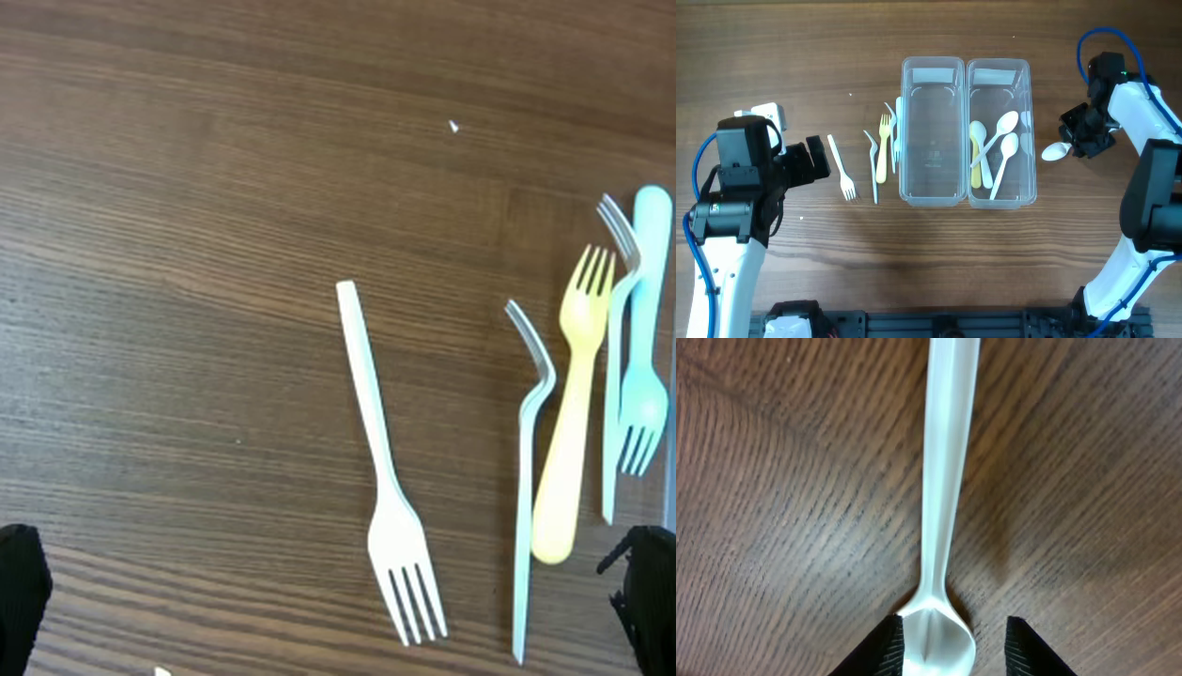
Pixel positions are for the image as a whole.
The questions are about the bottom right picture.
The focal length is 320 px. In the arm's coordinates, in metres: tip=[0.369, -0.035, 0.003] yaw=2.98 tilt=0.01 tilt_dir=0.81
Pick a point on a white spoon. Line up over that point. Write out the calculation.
White spoon: pixel (942, 485)
Spot straight below the gripper: (954, 599)
Error right in the image ≈ -0.004 m
Error up in the image ≈ 0.041 m
Image right, in the arm's axes = (cos(yaw), sin(yaw)) = (cos(2.98), sin(2.98)) = (-0.987, 0.161)
Image up, in the arm's axes = (-sin(yaw), cos(yaw)) = (-0.161, -0.987)
Move = error right × image right + error up × image up = -0.004 × (-0.987, 0.161) + 0.041 × (-0.161, -0.987) = (-0.003, -0.041) m
Goal = tip + move = (0.369, -0.035) + (-0.003, -0.041) = (0.366, -0.076) m
Length of the move = √((-0.003)² + (-0.041)²) = 0.041 m
Already lined up (within 0.02 m)? 0.041 ≥ 0.02, so no
